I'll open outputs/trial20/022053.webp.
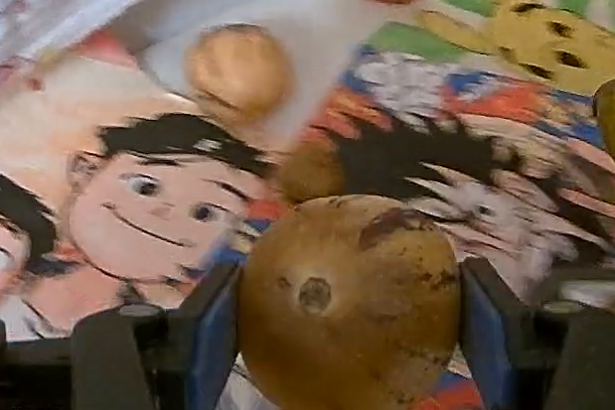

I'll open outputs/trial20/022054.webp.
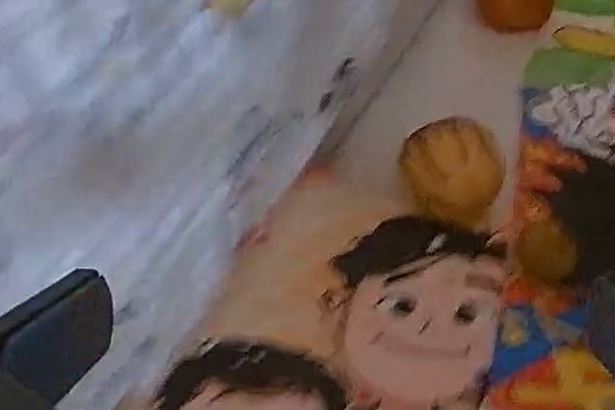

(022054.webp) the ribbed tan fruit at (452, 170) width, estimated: 53 mm.
